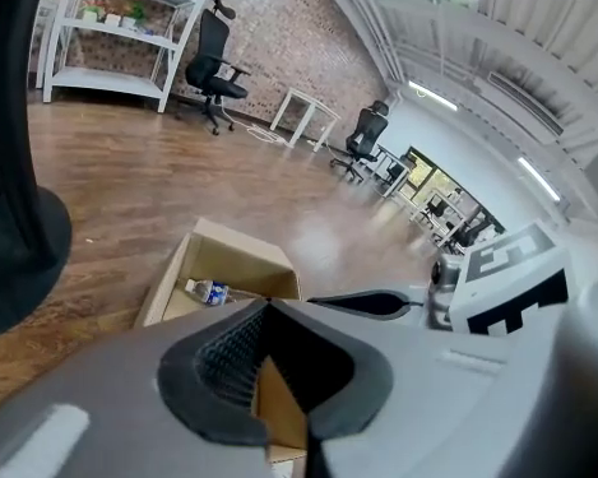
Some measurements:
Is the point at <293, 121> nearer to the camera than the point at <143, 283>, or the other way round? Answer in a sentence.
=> Of the point at <143, 283> and the point at <293, 121>, the lower depth value goes to the point at <143, 283>.
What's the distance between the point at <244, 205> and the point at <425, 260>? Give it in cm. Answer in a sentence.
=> The segment joining the point at <244, 205> and the point at <425, 260> has a length of 215.6 cm.
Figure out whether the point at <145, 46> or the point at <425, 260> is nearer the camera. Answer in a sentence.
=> Of the point at <145, 46> and the point at <425, 260>, the one nearer the lens is the point at <145, 46>.
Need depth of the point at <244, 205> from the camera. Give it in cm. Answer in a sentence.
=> Seen from the camera, the point at <244, 205> lies at a depth of 94.2 cm.
